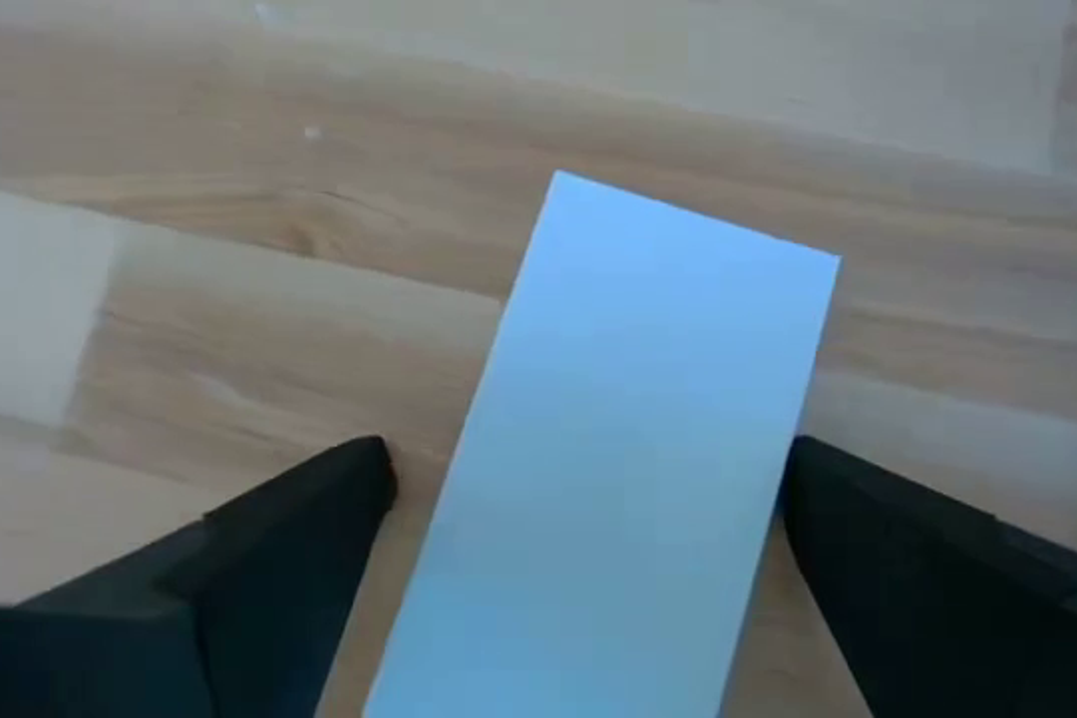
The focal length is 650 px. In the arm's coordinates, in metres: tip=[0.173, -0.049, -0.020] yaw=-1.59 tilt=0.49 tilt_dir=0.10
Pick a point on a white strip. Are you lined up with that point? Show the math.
White strip: pixel (629, 459)
Spot straight below the gripper: (586, 466)
Error right in the image ≈ 0.006 m
Error up in the image ≈ 0.001 m
Image right, in the arm's axes = (cos(yaw), sin(yaw)) = (cos(-1.59), sin(-1.59)) = (-0.019, -1.000)
Image up, in the arm's axes = (-sin(yaw), cos(yaw)) = (1.000, -0.019)
Move = error right * image right + error up * image up = 0.006 * (-0.019, -1.000) + 0.001 * (1.000, -0.019) = (0.001, -0.006) m
New position = tip + move = (0.173, -0.049) + (0.001, -0.006) = (0.174, -0.055) m
Distance to move = sqrt(0.001^2 + (-0.006)^2) = 0.006 m
Lined up (within 0.02 m)? 0.006 < 0.02, so yes
